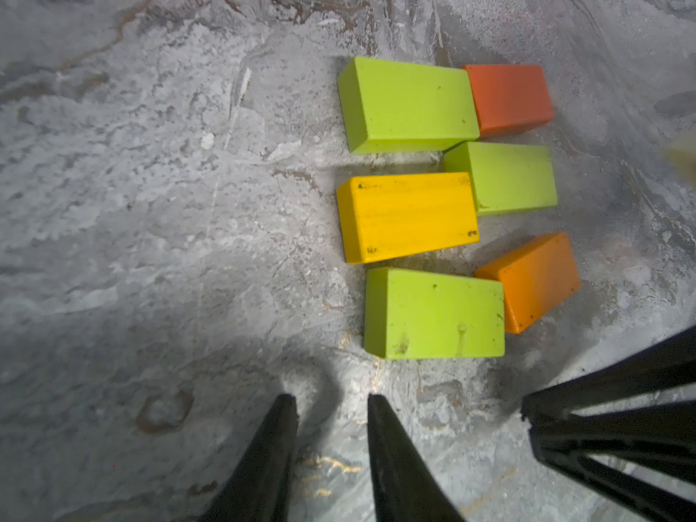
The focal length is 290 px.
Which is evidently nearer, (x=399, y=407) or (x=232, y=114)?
(x=232, y=114)

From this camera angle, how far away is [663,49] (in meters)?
0.256

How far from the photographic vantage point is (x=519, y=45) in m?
0.167

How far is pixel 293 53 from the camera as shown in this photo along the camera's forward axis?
0.104m

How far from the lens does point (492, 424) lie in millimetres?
139

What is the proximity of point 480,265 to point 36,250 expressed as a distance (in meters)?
0.158

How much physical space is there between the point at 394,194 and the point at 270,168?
0.044 metres

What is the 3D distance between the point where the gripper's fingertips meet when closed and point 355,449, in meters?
0.021

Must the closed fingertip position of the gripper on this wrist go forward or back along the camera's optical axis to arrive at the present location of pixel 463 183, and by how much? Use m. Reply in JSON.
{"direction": "forward", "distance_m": 0.023}

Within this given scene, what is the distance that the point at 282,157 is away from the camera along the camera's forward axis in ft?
0.329

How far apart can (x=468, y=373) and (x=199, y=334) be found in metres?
0.111

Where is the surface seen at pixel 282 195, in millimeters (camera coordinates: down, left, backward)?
(-22, 23, -100)

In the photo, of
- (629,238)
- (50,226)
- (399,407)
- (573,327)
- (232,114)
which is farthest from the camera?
(629,238)

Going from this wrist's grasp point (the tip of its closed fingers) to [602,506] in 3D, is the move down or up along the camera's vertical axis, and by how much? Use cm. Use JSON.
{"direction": "down", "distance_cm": 7.9}

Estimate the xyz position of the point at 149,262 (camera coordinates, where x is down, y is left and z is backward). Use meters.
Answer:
(0.000, 0.057, -0.081)

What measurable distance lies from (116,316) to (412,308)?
0.292 feet

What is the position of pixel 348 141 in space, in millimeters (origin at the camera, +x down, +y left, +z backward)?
(-44, 0, -112)

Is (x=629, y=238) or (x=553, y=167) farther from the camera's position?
(x=629, y=238)

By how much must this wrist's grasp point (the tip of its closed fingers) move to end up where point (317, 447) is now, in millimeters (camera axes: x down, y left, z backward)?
(13, 5, -4)

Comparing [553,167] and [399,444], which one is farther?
[553,167]

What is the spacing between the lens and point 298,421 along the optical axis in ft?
0.323

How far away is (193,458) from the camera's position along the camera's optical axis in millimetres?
84

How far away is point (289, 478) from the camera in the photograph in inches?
3.60

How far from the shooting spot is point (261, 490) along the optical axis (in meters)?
0.064

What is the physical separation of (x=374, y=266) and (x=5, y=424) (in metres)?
0.109

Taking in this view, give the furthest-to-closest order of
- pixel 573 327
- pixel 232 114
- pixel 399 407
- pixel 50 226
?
pixel 573 327
pixel 399 407
pixel 232 114
pixel 50 226

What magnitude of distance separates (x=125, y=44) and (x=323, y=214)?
7.7cm
